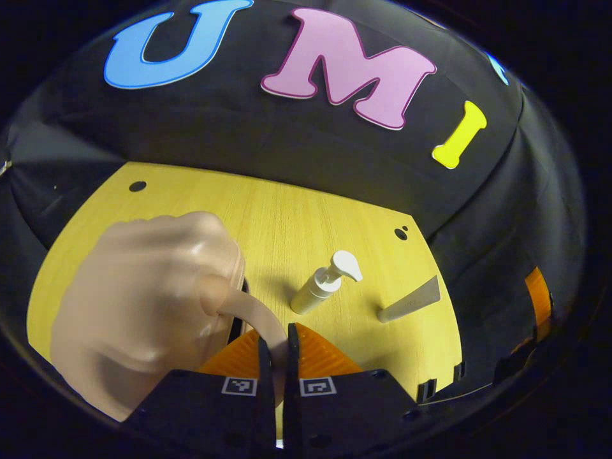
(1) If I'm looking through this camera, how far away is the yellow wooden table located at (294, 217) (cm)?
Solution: 53.8 cm.
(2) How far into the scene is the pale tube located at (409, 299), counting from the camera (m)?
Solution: 0.342 m.
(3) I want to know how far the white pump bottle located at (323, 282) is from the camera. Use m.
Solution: 0.273 m.
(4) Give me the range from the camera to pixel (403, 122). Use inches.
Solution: 16.3 in.
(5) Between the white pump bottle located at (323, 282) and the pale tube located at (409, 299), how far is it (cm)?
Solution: 20.4 cm.
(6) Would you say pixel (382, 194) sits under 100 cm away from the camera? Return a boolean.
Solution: True
